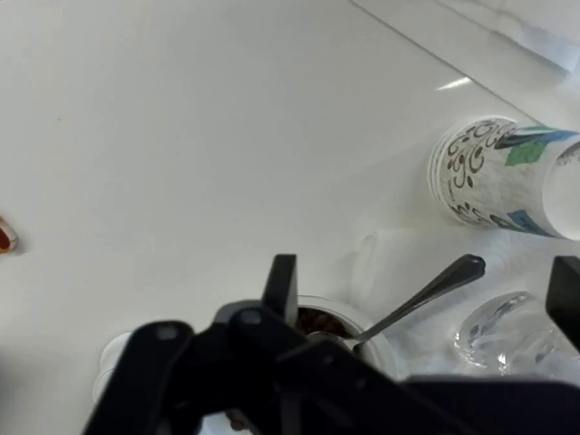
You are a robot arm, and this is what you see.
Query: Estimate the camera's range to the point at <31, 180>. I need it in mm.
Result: Roughly 347 millimetres.
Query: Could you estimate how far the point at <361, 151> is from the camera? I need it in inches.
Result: Roughly 14.4 inches.
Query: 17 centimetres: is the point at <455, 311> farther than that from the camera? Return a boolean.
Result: True
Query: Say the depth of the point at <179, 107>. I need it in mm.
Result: Roughly 347 millimetres.
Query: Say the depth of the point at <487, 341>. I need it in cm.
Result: Roughly 36.4 centimetres.
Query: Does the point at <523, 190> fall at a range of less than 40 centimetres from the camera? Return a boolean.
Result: True
